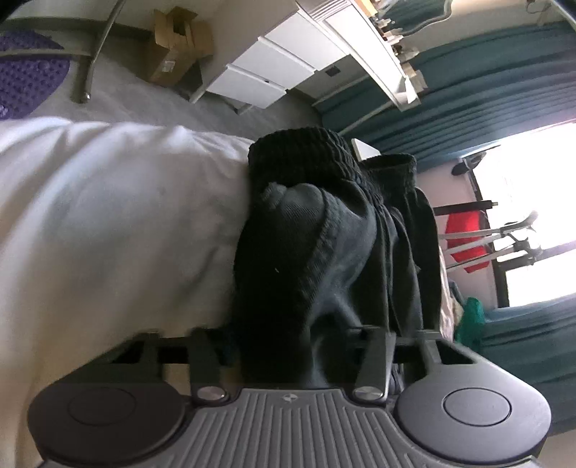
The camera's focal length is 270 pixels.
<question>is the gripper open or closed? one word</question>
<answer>Open</answer>
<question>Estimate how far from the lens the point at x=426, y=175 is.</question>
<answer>66.7 inches.</answer>
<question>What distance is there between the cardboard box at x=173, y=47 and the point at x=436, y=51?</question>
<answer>72.0 inches.</answer>
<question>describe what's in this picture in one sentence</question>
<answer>A gripper camera looks across a bed with white bedding and a dark piece of clothing lying on it, with white drawers, a cardboard box and blue-grey curtains in the room behind.</answer>
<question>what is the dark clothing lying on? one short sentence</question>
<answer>The dark clothing is lying on the white bedding.</answer>
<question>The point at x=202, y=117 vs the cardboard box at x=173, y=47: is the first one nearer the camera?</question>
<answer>No.</answer>
